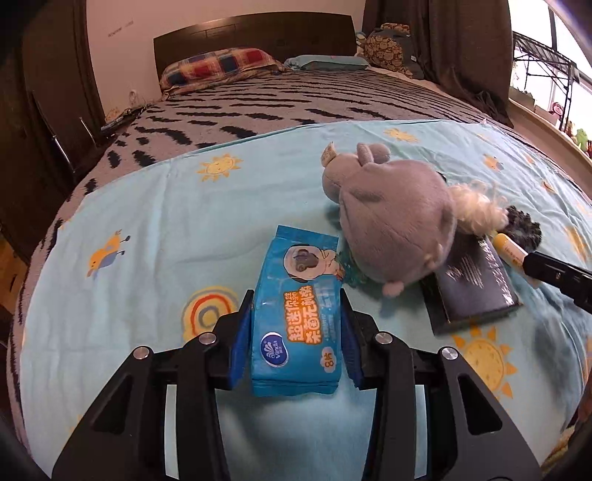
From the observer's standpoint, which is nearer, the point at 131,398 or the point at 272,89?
the point at 131,398

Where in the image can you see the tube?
(511, 248)

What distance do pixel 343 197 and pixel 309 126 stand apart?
26.9 centimetres

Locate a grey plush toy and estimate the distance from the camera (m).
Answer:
(396, 222), 0.112 m

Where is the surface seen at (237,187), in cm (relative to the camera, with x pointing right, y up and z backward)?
(-6.6, 5.7, -24.4)

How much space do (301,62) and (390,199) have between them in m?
1.432

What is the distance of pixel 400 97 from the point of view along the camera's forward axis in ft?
1.917

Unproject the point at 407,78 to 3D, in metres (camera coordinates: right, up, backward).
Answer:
(0.702, 1.010, -1.046)

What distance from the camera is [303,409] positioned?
0.316ft

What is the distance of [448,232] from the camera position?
0.103 meters

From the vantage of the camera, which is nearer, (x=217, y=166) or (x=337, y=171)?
(x=337, y=171)

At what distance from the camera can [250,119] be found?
431 mm

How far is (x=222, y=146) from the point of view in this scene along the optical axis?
1.095 ft

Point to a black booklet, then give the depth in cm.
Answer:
(474, 285), 11.8 cm

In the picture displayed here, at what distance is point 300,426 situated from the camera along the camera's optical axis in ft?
0.293

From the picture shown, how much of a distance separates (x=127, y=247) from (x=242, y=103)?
0.575 meters

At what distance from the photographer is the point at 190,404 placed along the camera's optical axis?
0.144 feet

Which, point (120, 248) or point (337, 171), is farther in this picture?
point (120, 248)

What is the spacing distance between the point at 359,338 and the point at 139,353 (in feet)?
0.273

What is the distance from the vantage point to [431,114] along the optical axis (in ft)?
1.469

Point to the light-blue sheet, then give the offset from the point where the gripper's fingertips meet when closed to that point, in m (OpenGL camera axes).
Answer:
(148, 222), offset (-0.164, 0.053, -0.084)
